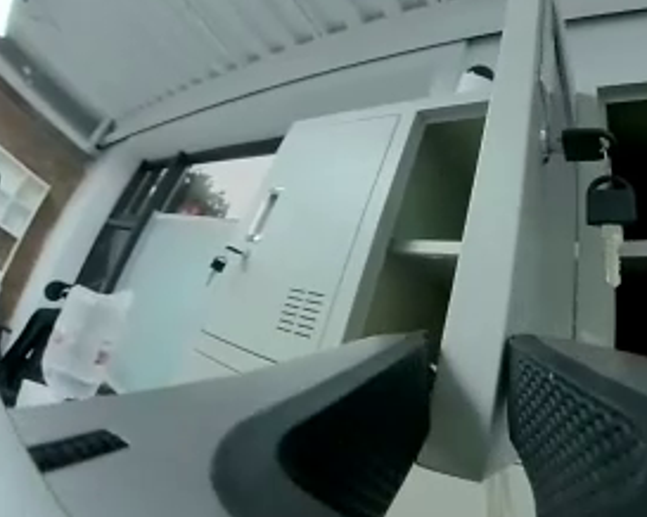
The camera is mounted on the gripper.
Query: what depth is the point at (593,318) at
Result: about 270 mm
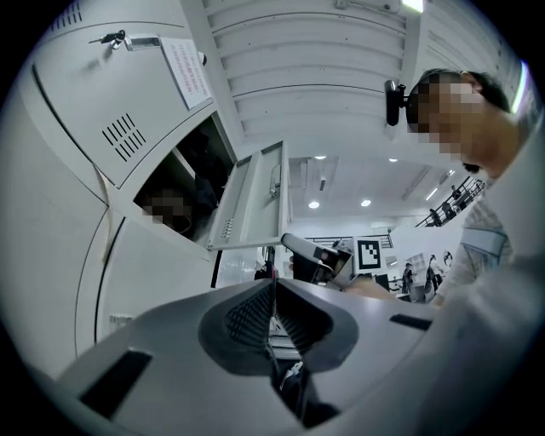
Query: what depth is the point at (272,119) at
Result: about 1268 mm
